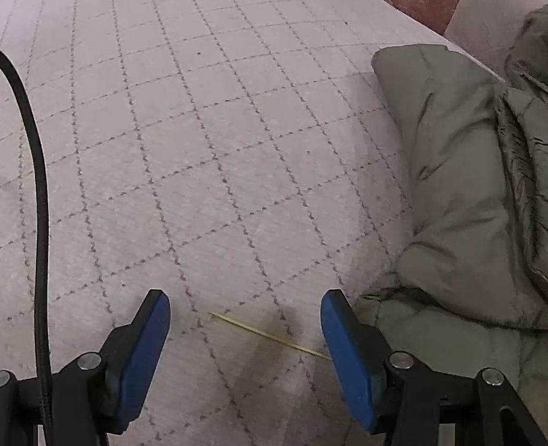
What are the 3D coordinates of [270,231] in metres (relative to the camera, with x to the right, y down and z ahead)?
(-0.002, 0.004, 0.154)

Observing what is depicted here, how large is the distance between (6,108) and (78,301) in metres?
0.139

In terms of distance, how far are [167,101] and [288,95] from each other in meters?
0.075

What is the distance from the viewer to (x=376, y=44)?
0.861 feet

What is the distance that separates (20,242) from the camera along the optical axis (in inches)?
4.67

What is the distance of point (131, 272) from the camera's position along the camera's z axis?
129 millimetres

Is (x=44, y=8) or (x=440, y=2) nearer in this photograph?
(x=44, y=8)

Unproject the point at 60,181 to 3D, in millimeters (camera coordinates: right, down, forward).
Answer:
(-106, -20, 136)

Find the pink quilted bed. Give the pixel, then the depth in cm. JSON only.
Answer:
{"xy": [153, 111], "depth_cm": 16.7}

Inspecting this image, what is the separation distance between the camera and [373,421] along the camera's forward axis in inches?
2.55

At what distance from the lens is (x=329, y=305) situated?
0.110 meters

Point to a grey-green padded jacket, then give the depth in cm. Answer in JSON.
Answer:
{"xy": [486, 196], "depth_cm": 13.0}

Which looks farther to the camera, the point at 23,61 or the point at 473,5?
the point at 473,5

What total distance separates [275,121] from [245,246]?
80mm

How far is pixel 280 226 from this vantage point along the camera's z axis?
0.156 metres

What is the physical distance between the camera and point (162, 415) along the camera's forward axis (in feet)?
0.353

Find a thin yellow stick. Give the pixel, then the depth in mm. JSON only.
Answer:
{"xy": [269, 335], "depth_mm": 134}

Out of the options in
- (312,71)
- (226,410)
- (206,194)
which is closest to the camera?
(226,410)

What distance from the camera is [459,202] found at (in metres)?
0.132

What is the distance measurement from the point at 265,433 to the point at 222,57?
8.56 inches
